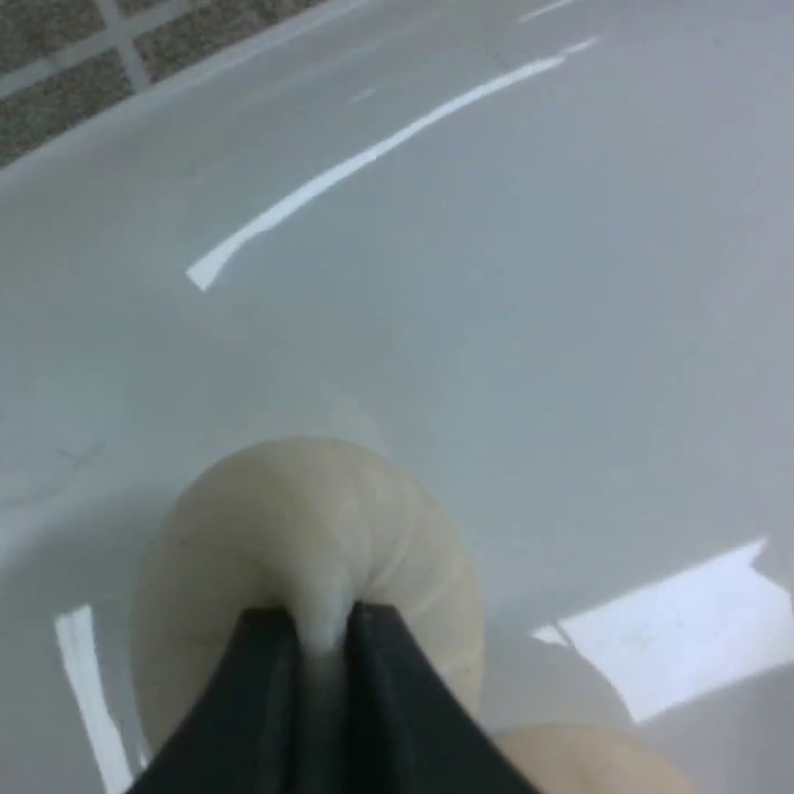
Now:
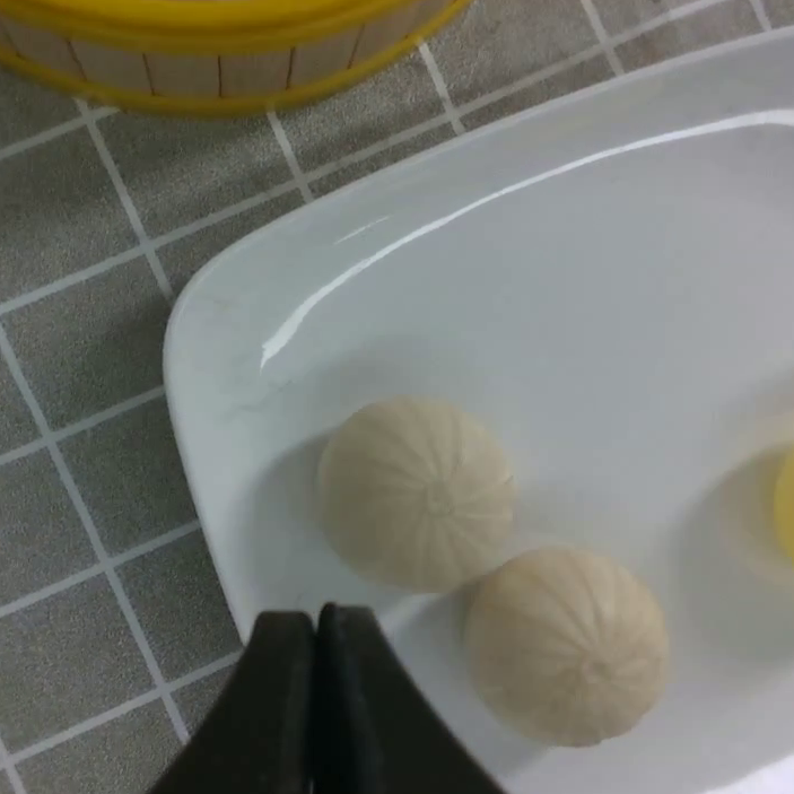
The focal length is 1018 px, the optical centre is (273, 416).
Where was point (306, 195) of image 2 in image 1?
[132, 68]
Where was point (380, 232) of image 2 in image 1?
[270, 160]
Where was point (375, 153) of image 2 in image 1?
out of view
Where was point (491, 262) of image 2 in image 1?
[485, 214]
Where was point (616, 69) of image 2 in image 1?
out of view
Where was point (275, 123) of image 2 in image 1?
out of view
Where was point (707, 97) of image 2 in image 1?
out of view
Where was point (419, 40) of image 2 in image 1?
out of view
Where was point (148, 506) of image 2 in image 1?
out of view
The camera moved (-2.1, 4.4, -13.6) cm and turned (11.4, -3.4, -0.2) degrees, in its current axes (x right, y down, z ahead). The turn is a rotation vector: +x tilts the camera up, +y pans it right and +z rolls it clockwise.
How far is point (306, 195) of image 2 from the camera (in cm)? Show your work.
Match in image 1: (132, 68)
Lens distortion: small
Without the rotation = (132, 68) rotated by (-11.4, 3.4, 0.2) degrees = (199, 284)
Parallax in x = 199 - 306 = -107 px
Pixels from centre = 199 - 273 = -74 px
Depth = (focal length * move right - pixels from centre * move ahead) / parallax = (1018 * (-2.1) - (-74) * (-13.6)) / (-107) = (-2137.8 - 1006.4) / (-107) = -3144.2 / (-107) = 29.4 cm
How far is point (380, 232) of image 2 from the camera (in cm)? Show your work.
Match in image 1: (270, 160)
Lens distortion: small
Without the rotation = (270, 160) rotated by (-11.4, 3.4, 0.2) degrees = (330, 368)
Parallax in y = 368 - 232 = 136 px
Pixels from centre = 368 - 416 = -48 px
Depth = (focal length * move down - pixels from centre * move ahead) / parallax = (1018 * 4.4 - (-48) * (-13.6)) / 136 = (4479.2 - 652.8) / 136 = 3826.4 / 136 = 28.1 cm
